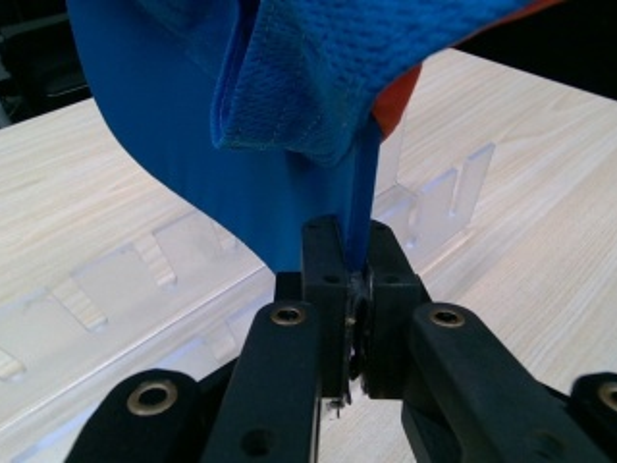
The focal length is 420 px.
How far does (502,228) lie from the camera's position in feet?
0.938

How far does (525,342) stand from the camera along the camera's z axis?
0.736 feet

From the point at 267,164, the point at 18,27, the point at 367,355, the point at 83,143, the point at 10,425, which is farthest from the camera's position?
the point at 18,27

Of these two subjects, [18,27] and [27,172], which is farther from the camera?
[18,27]

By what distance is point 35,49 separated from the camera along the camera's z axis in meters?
1.045

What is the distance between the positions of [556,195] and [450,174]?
139 mm

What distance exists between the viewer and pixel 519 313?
23.7 cm

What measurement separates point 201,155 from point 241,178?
0.021 m

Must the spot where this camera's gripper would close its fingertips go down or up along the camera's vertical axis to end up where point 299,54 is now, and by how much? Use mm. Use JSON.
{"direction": "up", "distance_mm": 42}

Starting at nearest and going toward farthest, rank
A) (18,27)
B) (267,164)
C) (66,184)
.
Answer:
(267,164) < (66,184) < (18,27)

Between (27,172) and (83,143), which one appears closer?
(27,172)

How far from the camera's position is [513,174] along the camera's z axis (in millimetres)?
328

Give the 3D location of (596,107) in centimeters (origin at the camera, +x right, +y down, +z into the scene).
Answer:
(27.8, -12.0, 40.0)

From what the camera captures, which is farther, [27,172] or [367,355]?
[27,172]

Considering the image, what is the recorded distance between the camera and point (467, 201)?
0.259 m

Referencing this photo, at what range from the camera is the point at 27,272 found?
269mm

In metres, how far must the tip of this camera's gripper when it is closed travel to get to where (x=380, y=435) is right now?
0.121

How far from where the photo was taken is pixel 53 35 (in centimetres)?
111.5

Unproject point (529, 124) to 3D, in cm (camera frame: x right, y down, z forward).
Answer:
(20.2, -9.8, 38.0)

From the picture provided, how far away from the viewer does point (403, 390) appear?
83 millimetres

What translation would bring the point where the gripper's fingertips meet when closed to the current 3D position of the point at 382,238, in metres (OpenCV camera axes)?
(0.008, -0.006, -0.012)

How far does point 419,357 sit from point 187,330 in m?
0.185

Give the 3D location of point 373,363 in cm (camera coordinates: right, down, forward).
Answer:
(1.3, 2.6, 8.2)

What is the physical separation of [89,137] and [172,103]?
0.871ft

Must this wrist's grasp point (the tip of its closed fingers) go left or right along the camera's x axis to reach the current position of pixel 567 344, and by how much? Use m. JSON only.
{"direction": "right", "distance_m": 0.129}

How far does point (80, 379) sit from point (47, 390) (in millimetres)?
15

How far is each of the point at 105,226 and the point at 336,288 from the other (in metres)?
0.266
